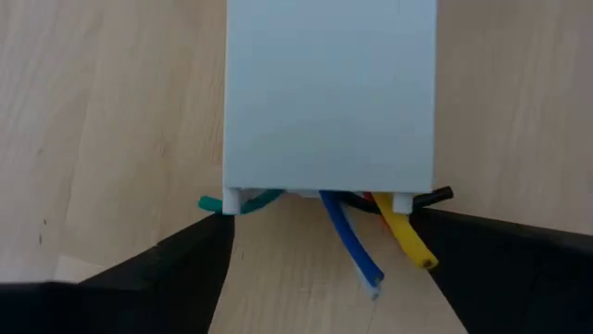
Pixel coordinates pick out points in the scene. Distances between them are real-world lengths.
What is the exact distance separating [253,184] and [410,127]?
0.04m

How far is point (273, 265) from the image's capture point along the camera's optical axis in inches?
4.92

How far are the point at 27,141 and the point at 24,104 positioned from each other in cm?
1.6

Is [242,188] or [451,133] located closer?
[242,188]

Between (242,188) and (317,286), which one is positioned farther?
(317,286)

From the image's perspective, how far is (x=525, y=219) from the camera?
0.386 feet

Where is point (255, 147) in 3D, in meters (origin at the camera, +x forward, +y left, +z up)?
(0.072, 0.010, 0.005)

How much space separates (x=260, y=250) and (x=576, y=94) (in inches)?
5.53

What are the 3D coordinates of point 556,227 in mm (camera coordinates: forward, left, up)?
(117, -101, -23)

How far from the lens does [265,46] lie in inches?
2.79

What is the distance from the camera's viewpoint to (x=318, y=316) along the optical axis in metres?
0.12

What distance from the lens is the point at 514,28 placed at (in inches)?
4.63

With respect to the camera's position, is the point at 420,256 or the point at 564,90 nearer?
the point at 420,256

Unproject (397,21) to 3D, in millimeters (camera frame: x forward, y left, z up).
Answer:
(68, -23, 34)

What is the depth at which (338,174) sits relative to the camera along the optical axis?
0.07 metres

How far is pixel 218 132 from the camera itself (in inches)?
4.93

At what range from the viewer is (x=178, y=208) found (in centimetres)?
12.7

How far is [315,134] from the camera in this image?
0.07 meters

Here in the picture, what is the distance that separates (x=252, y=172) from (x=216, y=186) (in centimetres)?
5.9

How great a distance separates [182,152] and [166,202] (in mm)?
22
